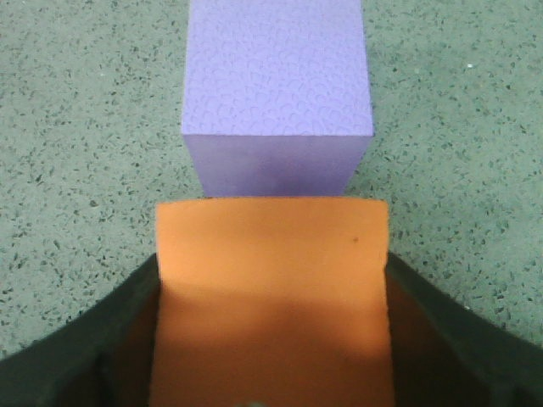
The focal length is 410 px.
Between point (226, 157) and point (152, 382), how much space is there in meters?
0.074

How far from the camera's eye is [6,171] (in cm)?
18.7

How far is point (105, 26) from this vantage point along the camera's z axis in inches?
8.51

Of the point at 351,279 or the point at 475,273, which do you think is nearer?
the point at 351,279

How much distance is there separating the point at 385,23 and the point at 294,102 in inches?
4.61

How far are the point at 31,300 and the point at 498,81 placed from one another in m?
0.233

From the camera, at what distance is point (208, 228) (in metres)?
0.099

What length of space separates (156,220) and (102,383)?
0.124 feet

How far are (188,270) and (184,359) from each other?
0.78 inches

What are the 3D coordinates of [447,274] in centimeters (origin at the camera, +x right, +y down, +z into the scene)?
(7.2, 3.7, 17.3)

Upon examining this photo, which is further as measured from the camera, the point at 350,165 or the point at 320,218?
the point at 350,165

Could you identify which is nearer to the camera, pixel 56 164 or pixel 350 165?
pixel 350 165

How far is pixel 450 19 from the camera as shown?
0.221 meters

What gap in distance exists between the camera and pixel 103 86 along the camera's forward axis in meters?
0.203

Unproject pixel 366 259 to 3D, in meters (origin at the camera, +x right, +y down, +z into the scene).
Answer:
(0.023, 0.018, 0.102)

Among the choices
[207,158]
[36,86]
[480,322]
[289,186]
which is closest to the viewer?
[480,322]

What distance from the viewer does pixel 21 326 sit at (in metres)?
0.163

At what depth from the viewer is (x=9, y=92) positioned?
0.201 m

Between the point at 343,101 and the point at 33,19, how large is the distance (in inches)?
7.04

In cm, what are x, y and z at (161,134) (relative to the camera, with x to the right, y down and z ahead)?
(-5.2, -2.3, 19.5)

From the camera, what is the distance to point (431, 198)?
185 millimetres

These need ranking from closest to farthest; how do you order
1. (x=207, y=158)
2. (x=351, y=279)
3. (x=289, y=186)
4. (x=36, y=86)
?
1. (x=351, y=279)
2. (x=207, y=158)
3. (x=289, y=186)
4. (x=36, y=86)

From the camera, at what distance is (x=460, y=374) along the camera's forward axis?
0.071m
